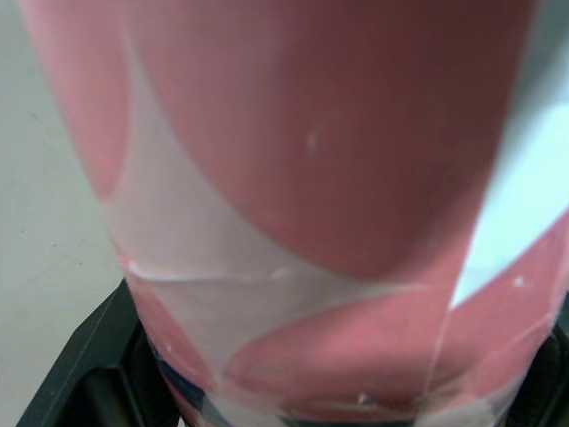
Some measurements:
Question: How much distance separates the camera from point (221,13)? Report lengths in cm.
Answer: approx. 4.7 cm

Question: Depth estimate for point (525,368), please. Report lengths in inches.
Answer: approx. 2.5 in

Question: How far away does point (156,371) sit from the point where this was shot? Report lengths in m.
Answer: approx. 0.068 m

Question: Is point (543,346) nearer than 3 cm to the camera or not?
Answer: no

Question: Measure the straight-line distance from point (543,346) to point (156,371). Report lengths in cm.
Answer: approx. 6.5 cm

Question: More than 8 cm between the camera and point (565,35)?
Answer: no

